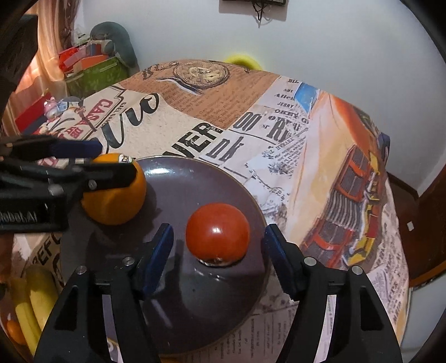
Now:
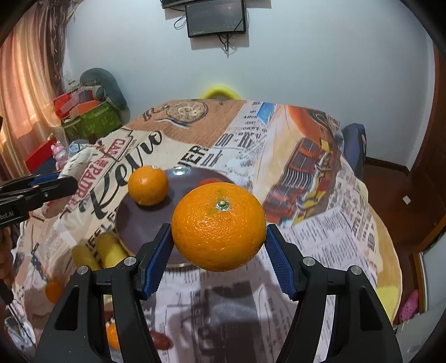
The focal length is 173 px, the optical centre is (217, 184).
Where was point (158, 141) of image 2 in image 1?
[152, 109]
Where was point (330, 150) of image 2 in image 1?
[378, 170]
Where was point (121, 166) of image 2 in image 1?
[95, 140]
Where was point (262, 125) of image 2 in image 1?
[302, 113]
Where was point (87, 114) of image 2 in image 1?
[91, 69]
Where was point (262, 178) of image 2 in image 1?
[302, 202]
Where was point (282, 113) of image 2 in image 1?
[327, 103]
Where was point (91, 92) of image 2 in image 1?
[100, 46]
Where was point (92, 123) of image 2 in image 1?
[96, 78]
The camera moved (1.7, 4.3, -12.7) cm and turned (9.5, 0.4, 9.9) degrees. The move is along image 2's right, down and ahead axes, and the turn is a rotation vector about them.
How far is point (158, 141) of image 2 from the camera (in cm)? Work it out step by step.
Match in image 1: (152, 109)
Lens distortion: too large to triangulate
Depth by eye: about 40.6 cm
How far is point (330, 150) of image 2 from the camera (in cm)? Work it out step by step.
Match in image 1: (378, 170)
Lens distortion: too large to triangulate
Depth by eye: about 34.9 cm
